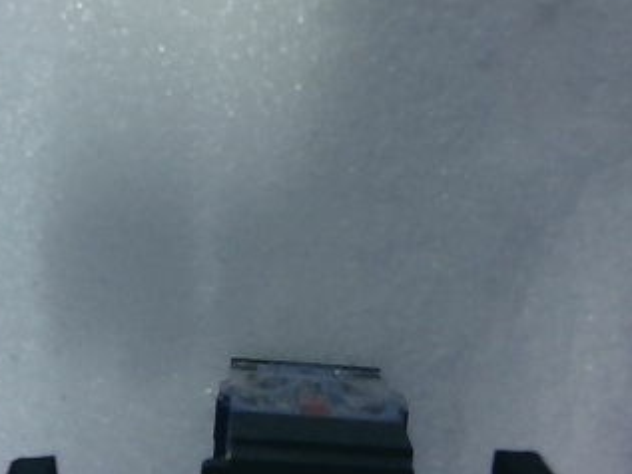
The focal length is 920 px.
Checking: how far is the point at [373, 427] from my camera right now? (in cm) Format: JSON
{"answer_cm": 17.1}

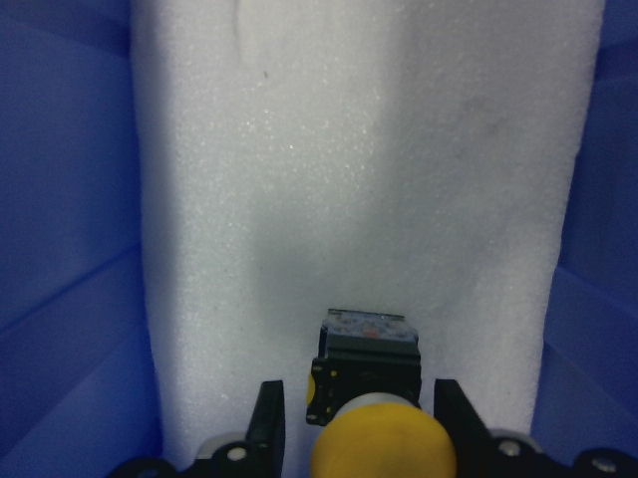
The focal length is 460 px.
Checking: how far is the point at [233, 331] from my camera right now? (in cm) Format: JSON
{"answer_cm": 19.0}

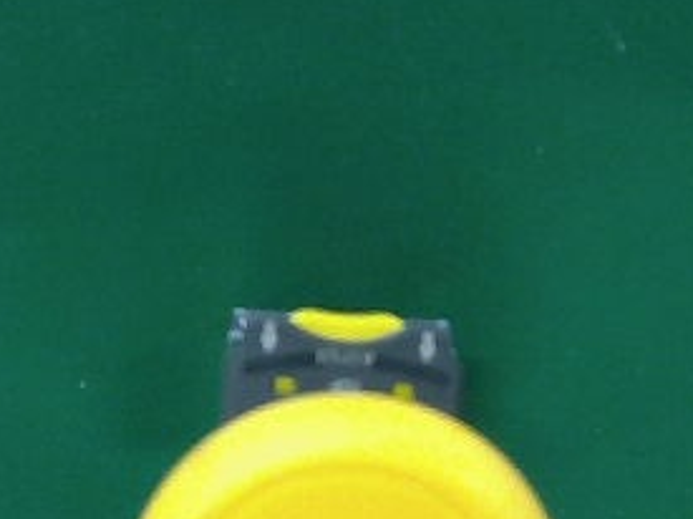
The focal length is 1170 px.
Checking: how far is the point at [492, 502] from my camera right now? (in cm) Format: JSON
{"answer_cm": 12.9}

